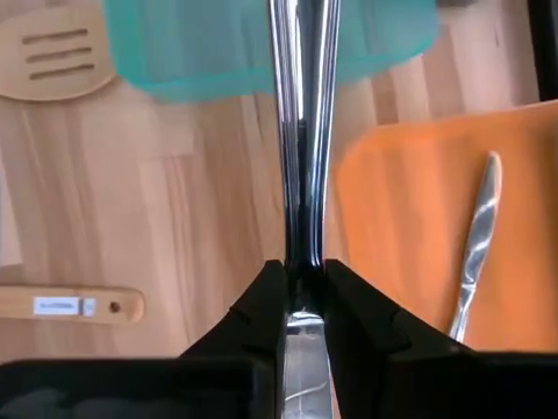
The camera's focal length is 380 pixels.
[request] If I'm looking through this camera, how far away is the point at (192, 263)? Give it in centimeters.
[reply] 27.1 centimeters.
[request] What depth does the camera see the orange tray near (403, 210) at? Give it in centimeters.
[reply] 29.3 centimeters.
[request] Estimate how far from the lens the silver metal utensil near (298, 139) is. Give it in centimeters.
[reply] 10.0 centimeters.
